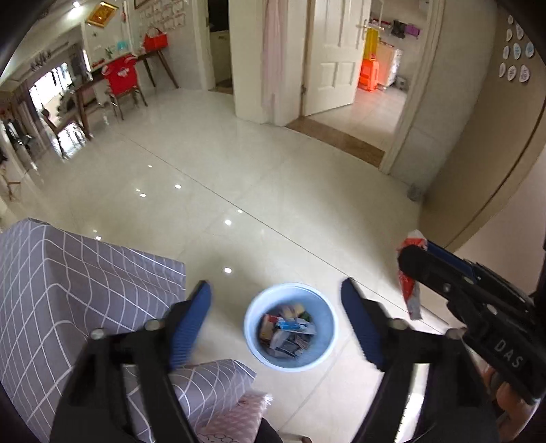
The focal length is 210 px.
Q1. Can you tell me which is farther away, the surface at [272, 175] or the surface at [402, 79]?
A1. the surface at [402, 79]

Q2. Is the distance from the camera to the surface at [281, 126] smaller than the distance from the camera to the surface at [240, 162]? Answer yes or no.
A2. no

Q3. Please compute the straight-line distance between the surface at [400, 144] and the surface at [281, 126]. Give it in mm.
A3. 853 millimeters

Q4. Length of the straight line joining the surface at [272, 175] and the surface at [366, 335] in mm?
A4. 1081 millimeters

